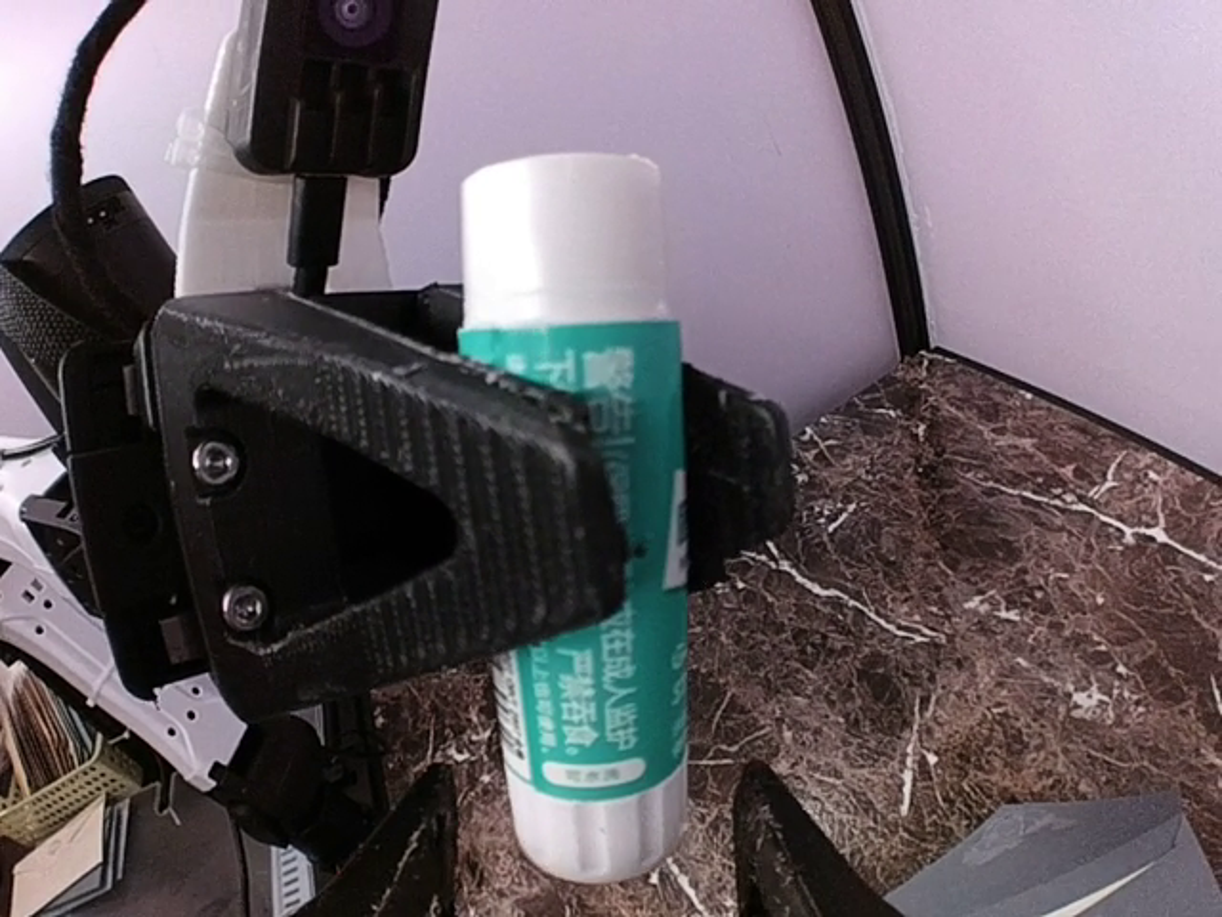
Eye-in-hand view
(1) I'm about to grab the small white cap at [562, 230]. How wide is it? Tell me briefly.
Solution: roughly 0.8 inches
